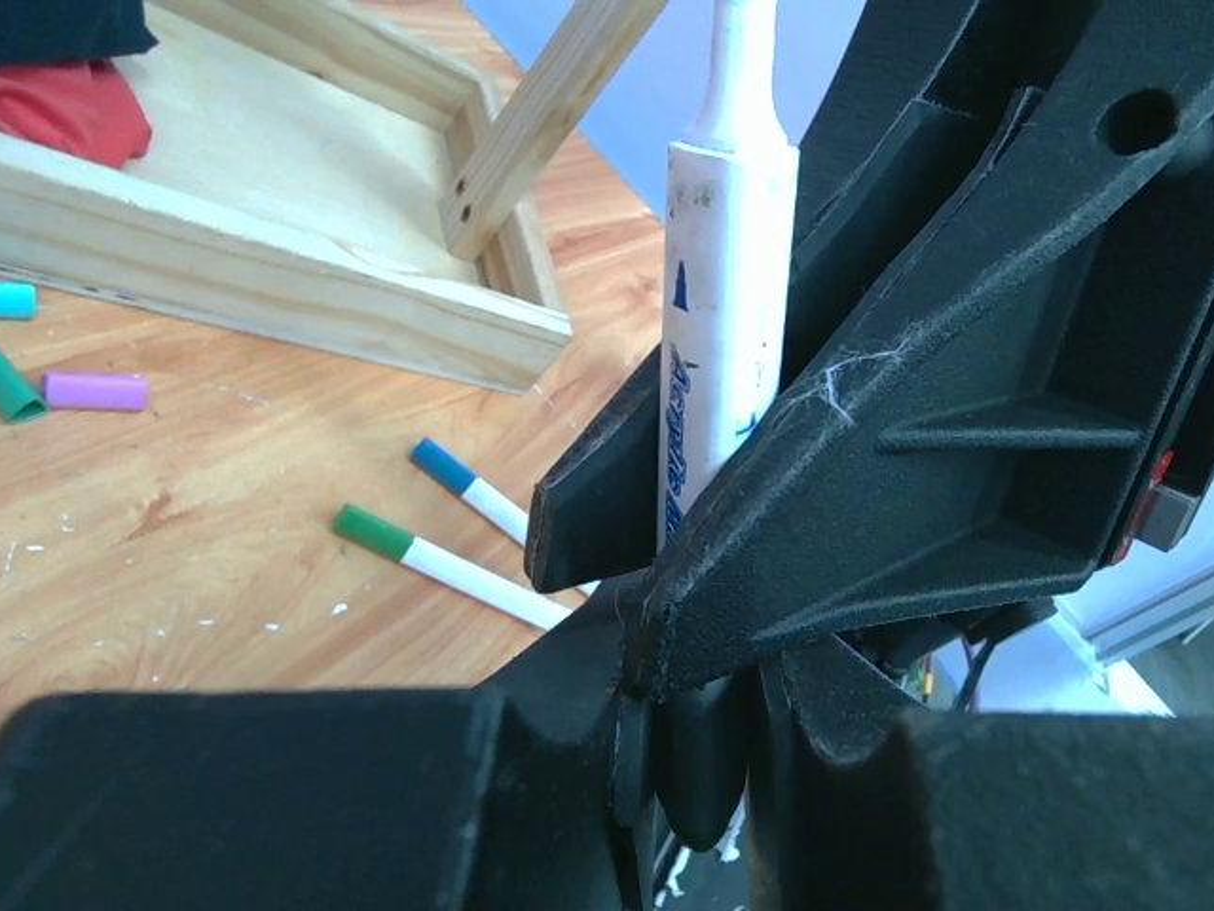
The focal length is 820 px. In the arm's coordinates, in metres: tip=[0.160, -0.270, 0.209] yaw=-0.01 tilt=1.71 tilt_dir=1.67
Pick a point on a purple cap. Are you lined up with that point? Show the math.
Purple cap: pixel (73, 390)
Where the gripper would land if lowered straight down: (707, 565)
Gap right in the image ≈ -0.145 m
Gap up in the image ≈ 0.131 m
Image right, in the arm's axes = (cos(yaw), sin(yaw)) = (cos(-0.01), sin(-0.01)) = (1.000, -0.010)
Image up, in the arm's axes = (-sin(yaw), cos(yaw)) = (0.010, 1.000)
Move = gap right * image right + gap up * image up = -0.145 * (1.000, -0.010) + 0.131 * (0.010, 1.000) = (-0.144, 0.132) m
Goal = tip + move = (0.160, -0.270) + (-0.144, 0.132) = (0.016, -0.138) m
Length of the move = sqrt((-0.144)^2 + 0.132^2) = 0.195 m
Lined up (within 0.02 m)? 0.195 >= 0.02, so no
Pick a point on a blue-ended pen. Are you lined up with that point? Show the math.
Blue-ended pen: pixel (442, 465)
Where the gripper would land if lowered straight down: (707, 565)
Gap right in the image ≈ -0.017 m
Gap up in the image ≈ 0.186 m
Image right, in the arm's axes = (cos(yaw), sin(yaw)) = (cos(-0.01), sin(-0.01)) = (1.000, -0.010)
Image up, in the arm's axes = (-sin(yaw), cos(yaw)) = (0.010, 1.000)
Move = gap right * image right + gap up * image up = -0.017 * (1.000, -0.010) + 0.186 * (0.010, 1.000) = (-0.015, 0.186) m
Goal = tip + move = (0.160, -0.270) + (-0.015, 0.186) = (0.145, -0.084) m
Length of the move = sqrt((-0.015)^2 + 0.186^2) = 0.187 m
Lined up (within 0.02 m)? 0.187 >= 0.02, so no
